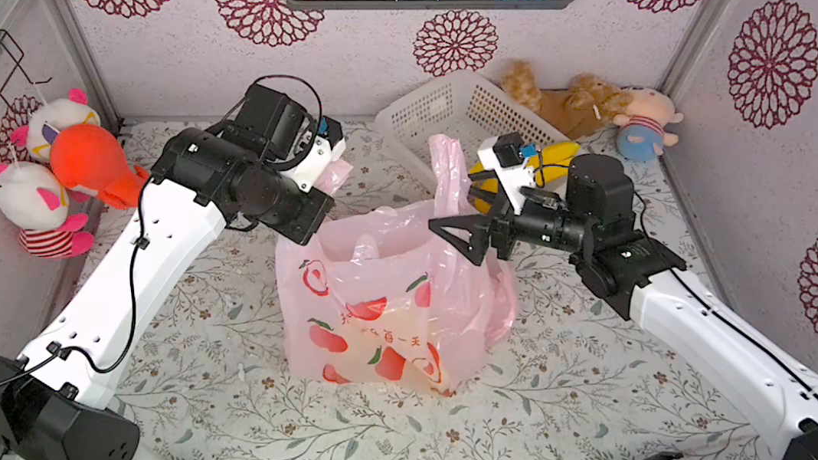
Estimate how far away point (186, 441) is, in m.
0.829
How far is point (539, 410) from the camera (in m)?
0.854
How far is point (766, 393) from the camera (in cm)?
45.4
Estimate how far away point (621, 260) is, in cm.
59.3
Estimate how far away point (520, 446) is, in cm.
82.1
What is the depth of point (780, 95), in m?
0.922
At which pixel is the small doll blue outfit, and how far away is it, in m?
(641, 136), 1.123 m
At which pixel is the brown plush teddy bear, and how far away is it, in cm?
(590, 103), 109.3 cm
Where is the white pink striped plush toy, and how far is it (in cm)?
(28, 195), 83.9 cm
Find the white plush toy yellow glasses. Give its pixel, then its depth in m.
(55, 115), 0.972 m
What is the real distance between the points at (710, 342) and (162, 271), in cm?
47.5
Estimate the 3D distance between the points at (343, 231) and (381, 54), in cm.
54.0
